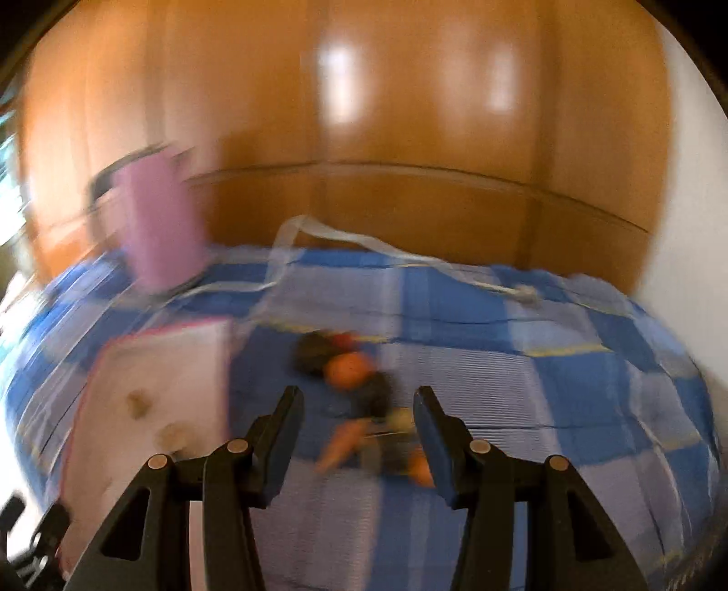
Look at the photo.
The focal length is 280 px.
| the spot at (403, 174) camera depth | 426 mm. |
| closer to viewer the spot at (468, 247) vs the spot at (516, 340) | The spot at (516, 340). |
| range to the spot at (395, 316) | 364 mm. |
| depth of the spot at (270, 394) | 261 mm. |
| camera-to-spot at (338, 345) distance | 291 mm. |
